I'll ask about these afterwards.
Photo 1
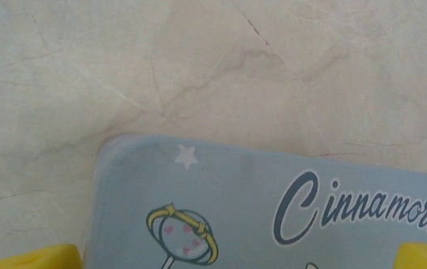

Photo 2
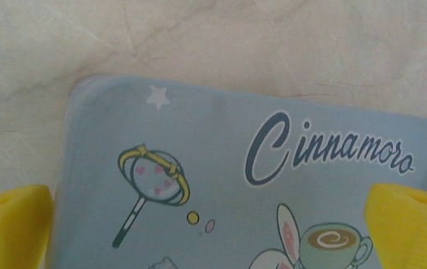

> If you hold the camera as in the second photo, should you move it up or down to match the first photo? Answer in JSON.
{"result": "up"}
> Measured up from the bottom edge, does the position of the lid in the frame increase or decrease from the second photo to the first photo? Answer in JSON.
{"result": "decrease"}
